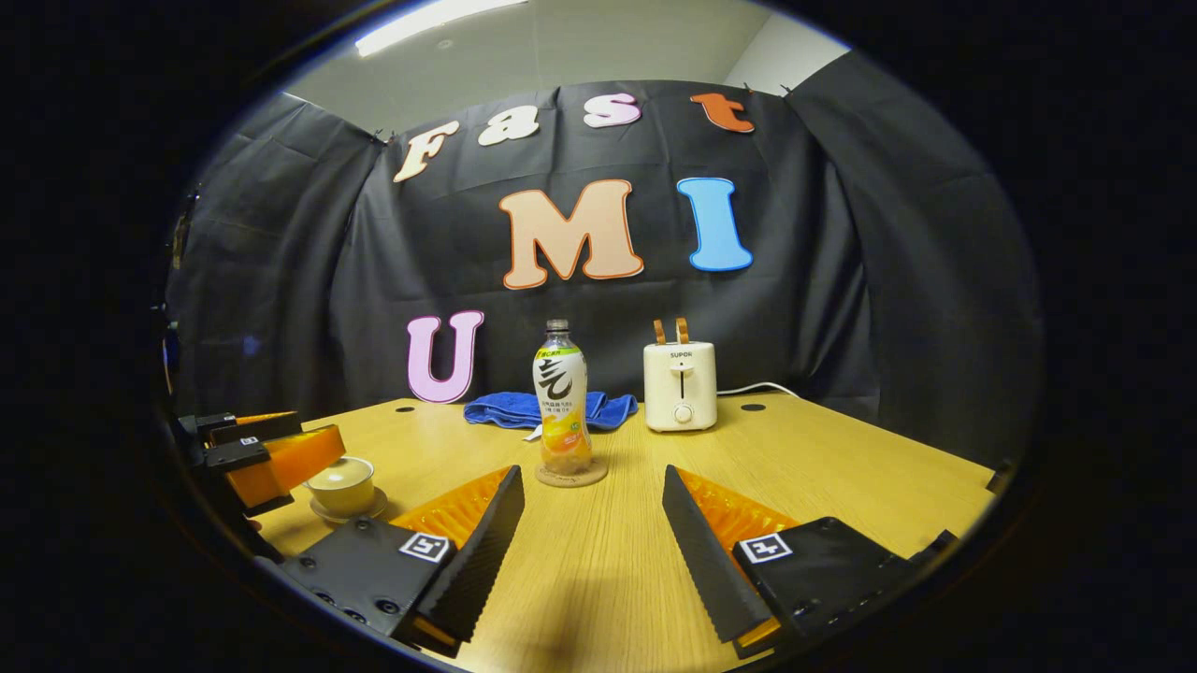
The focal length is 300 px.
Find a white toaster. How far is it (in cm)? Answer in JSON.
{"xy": [679, 363], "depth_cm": 49.2}
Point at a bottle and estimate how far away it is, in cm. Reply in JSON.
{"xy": [558, 365], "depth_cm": 33.6}
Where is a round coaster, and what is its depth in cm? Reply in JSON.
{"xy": [592, 475], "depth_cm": 34.2}
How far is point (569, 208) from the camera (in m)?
0.732
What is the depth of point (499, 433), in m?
0.529
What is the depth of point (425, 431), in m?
0.508
